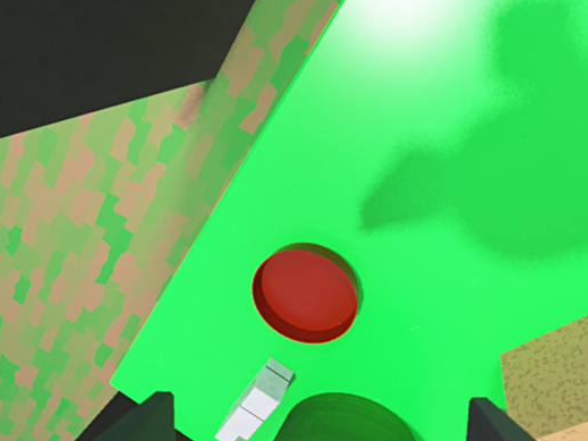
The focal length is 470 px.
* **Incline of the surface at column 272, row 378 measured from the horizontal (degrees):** 90
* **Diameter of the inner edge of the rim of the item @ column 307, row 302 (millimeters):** 66
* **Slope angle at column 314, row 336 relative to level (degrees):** 82
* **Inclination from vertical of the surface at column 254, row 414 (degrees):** 90
